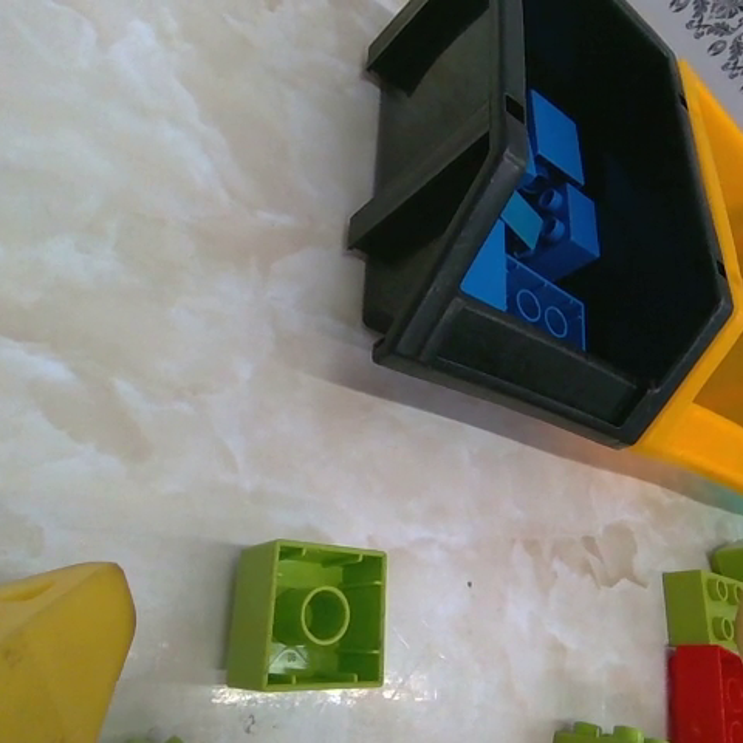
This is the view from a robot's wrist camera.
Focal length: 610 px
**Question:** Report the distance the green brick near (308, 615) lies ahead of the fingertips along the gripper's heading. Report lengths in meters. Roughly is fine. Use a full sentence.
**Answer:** The approach-axis offset between the TCP and the green brick near (308, 615) is 0.04 meters.

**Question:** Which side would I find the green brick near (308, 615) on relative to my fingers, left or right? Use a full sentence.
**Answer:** Relative to the gripper, the green brick near (308, 615) is on the left.

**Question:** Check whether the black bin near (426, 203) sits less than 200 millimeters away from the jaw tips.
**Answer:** Yep.

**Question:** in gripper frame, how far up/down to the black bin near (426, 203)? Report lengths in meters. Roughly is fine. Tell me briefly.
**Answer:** Go 0.04 meters up.

